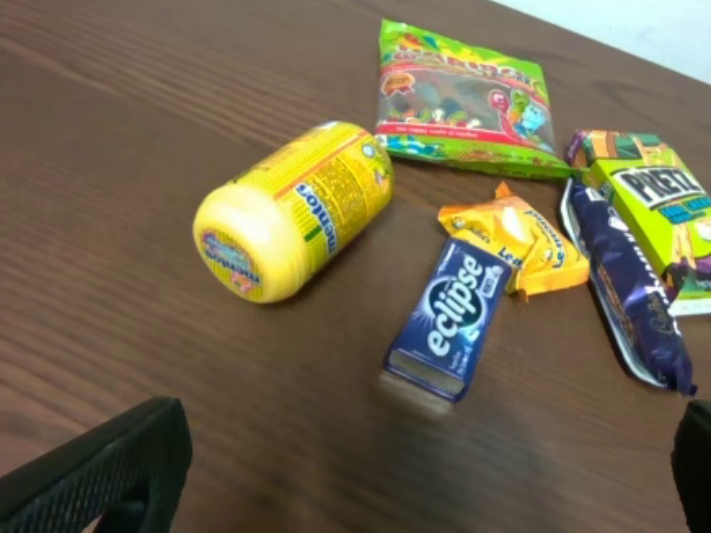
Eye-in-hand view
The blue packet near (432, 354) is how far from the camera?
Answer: around 9.2 inches
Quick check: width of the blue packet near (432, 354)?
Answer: around 1.3 inches
